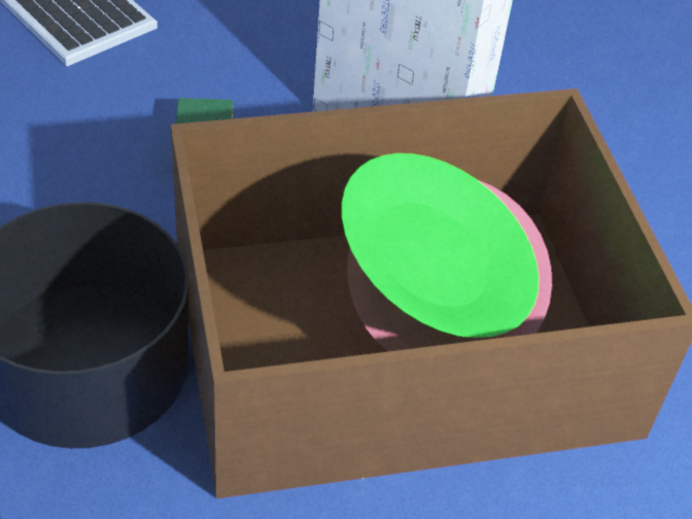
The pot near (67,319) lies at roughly 113.8 cm from the camera.
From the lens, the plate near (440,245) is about 106.7 cm away.
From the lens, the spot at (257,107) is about 137.5 cm away.
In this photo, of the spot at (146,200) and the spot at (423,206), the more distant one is the spot at (146,200).
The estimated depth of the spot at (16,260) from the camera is 110.1 cm.
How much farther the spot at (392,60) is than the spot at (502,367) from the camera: 27.7 cm.
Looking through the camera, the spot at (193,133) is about 109.3 cm away.
